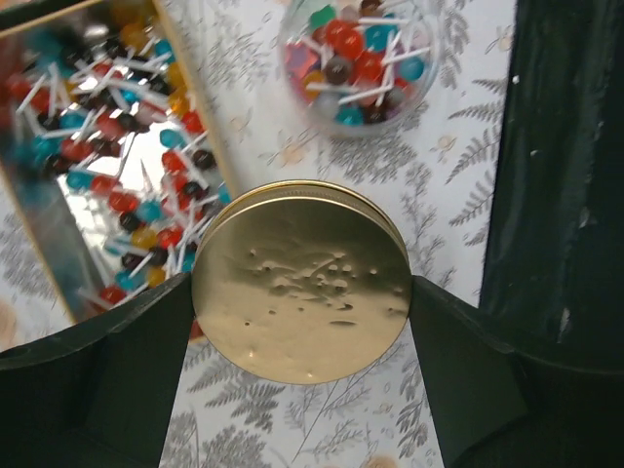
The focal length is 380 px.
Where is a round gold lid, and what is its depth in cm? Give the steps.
Pixel: (301, 278)
Opposite edges: (196, 264), (406, 318)
Span in pixels = sqrt((406 - 196)^2 + (318 - 264)^2) = 217 px
Real span: about 7.9 cm
Depth = focal length * real span / span in pixels = 380 * 7.9 / 217 = 13.8 cm
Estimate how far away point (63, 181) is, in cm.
24.5
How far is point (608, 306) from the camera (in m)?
0.282
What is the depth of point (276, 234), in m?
0.130
